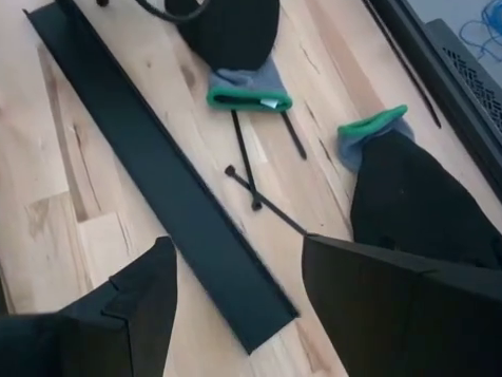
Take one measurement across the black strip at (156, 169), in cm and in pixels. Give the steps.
Real size: about 5.0 cm
Endpoints: (136, 184), (181, 152)
Apparent size = sqrt((181 - 136)^2 + (184 - 152)^2) = 55 px
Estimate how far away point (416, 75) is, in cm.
35.1
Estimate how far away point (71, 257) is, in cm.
28.2
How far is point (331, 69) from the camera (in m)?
0.351
